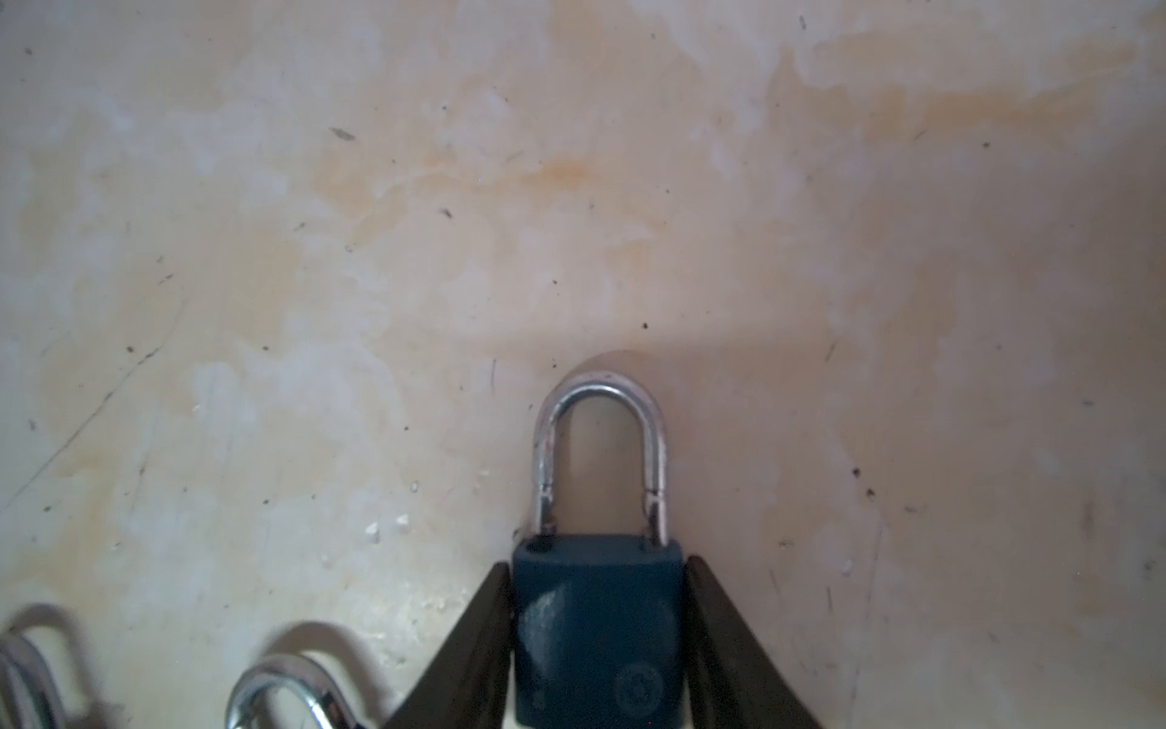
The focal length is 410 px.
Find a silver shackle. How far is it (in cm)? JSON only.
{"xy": [605, 383], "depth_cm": 9.5}
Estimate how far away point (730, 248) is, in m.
0.098
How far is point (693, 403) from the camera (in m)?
0.097
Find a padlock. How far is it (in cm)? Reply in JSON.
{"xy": [597, 585], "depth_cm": 8.0}
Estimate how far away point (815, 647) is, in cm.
9.5
